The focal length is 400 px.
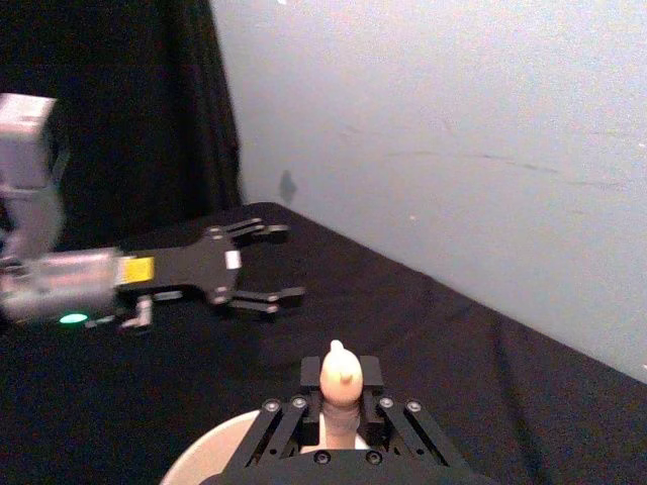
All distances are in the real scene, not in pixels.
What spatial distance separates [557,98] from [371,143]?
25.7 centimetres

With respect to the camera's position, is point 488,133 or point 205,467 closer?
point 205,467

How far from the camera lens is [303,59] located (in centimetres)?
63.3

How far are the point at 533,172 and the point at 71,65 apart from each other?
803 millimetres

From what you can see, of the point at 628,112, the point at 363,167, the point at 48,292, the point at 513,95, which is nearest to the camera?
the point at 48,292

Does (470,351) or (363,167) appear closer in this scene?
(470,351)

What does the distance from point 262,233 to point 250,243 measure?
17mm

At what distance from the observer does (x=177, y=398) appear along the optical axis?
375 millimetres

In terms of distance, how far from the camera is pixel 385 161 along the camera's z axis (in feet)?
1.824

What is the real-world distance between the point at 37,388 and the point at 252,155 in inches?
24.43

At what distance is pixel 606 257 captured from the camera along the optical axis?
0.360 meters

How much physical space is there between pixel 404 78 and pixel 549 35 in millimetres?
172

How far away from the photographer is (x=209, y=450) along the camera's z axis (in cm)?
25.5

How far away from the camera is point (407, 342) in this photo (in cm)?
42.7

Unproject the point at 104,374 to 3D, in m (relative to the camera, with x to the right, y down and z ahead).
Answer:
(-0.223, 0.136, 0.407)

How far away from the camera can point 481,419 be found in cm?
33.2

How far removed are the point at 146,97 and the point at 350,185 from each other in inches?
19.79

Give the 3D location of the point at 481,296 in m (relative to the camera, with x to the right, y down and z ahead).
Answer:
(0.197, 0.066, 0.489)

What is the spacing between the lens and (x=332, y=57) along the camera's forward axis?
57.6 cm

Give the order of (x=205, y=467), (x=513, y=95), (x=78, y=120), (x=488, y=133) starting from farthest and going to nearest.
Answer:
1. (x=78, y=120)
2. (x=488, y=133)
3. (x=513, y=95)
4. (x=205, y=467)

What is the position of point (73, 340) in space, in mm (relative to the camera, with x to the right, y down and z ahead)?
(-290, 114, 461)

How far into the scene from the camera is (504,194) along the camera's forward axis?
42.3 centimetres

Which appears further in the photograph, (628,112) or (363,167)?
(363,167)
